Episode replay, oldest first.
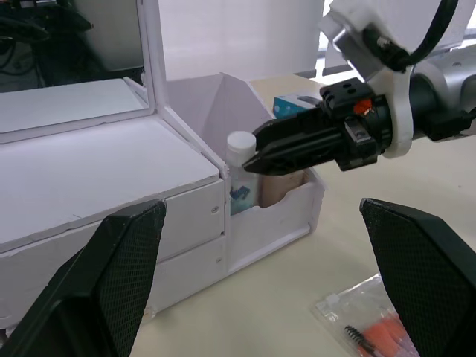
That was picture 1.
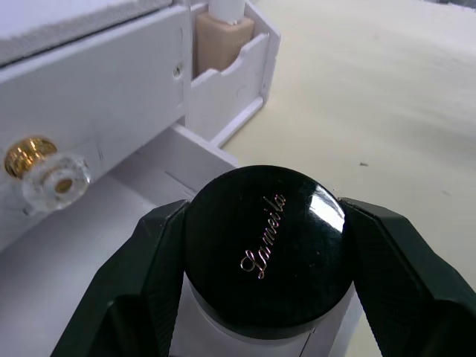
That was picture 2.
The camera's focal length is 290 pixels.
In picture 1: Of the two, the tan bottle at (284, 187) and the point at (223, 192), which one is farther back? The tan bottle at (284, 187).
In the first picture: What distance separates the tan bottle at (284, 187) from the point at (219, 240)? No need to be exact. 9 cm.
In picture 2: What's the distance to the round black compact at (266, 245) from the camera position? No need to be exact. 8 cm.
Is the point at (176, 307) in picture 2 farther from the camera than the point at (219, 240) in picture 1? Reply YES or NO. NO.
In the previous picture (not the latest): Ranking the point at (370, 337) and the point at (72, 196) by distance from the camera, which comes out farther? The point at (370, 337).
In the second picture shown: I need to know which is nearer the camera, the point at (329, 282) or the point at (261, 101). The point at (329, 282).
